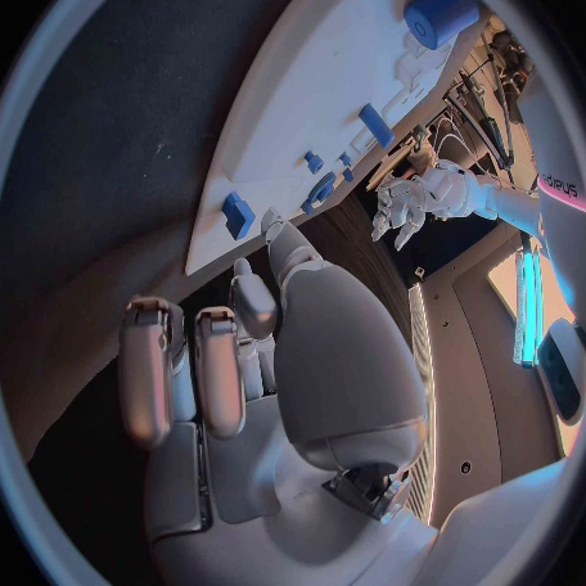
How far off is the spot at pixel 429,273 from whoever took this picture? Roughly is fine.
261 centimeters

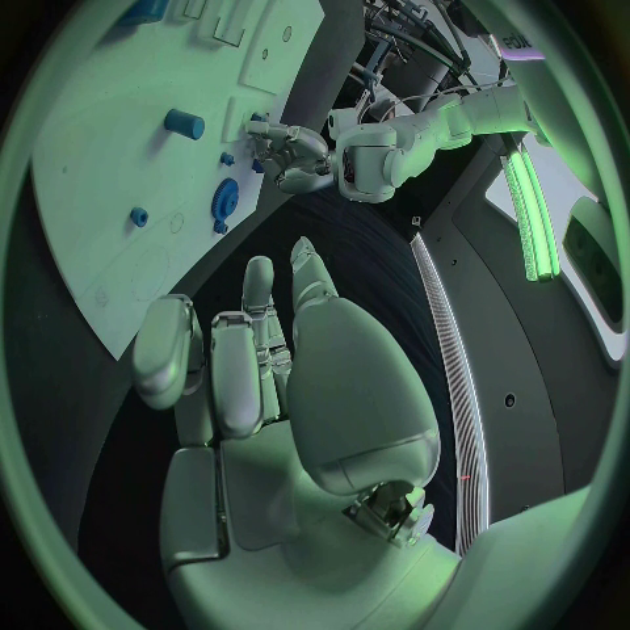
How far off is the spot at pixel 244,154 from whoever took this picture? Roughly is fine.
24 centimeters

